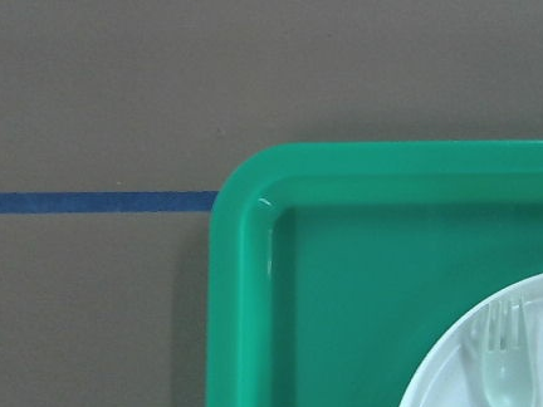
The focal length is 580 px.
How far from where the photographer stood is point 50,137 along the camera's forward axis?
28.5 cm

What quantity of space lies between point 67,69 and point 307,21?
11.7 cm

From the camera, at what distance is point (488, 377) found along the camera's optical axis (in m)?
0.253

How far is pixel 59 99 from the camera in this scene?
0.286 m

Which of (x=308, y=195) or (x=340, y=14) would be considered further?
(x=340, y=14)

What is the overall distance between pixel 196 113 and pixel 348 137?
0.241 ft

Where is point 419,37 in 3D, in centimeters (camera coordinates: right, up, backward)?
(7.2, 8.1, -28.0)

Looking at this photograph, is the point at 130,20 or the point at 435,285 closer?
the point at 435,285

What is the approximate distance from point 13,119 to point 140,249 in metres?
0.087

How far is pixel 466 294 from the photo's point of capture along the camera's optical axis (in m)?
0.264

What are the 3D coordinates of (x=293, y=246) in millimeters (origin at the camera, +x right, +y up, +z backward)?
(10, -20, -270)

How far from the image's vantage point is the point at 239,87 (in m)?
0.282

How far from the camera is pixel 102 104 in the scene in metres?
0.285

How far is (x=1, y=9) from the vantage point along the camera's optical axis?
0.958 ft

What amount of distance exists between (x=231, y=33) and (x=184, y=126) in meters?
0.051

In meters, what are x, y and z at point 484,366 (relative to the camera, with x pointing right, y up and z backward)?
(0.095, -0.073, -0.253)

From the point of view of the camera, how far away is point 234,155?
27.9 centimetres

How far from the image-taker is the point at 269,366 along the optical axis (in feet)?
0.859

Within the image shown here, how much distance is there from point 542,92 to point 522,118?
0.017 meters

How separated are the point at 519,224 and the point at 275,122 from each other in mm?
125

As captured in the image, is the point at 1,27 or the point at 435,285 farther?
the point at 1,27
